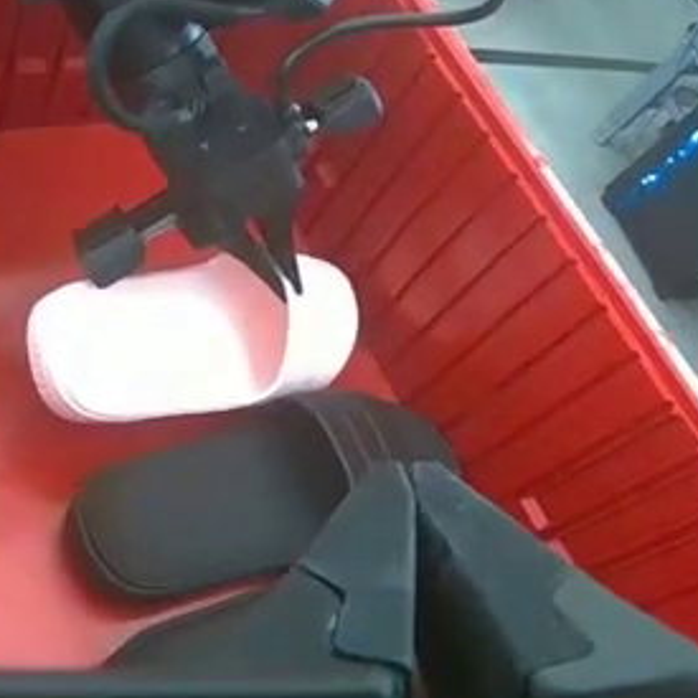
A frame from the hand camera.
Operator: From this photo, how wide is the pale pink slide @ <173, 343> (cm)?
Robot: 8.5 cm, roughly.
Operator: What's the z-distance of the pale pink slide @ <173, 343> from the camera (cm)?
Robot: Depth: 47.7 cm.
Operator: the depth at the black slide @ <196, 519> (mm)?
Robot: Close to 472 mm.
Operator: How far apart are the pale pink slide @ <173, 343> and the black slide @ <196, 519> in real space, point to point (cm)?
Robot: Roughly 10.1 cm.
